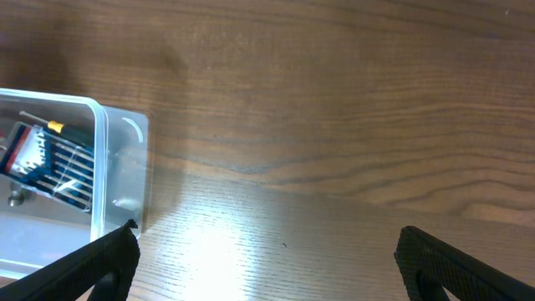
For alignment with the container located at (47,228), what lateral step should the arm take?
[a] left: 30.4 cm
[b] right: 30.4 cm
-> a
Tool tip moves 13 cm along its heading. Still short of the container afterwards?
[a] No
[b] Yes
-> b
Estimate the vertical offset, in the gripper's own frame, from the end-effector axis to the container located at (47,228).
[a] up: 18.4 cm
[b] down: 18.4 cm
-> b
